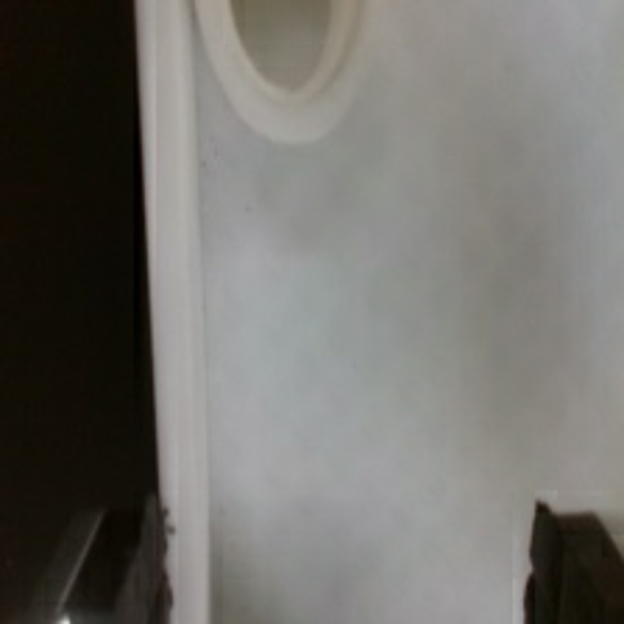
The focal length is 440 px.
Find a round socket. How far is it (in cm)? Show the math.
Position in the image: (293, 62)
Edge pixels: (215, 71), (357, 71)
Apparent span = 357 - 215 = 142 px
Real span ≈ 3.5 cm
Depth = focal length · real span / apparent span = 440 · 3.5 / 142 = 10.8 cm
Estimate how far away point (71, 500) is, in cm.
13.1
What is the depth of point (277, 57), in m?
0.107
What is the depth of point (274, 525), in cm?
12.3
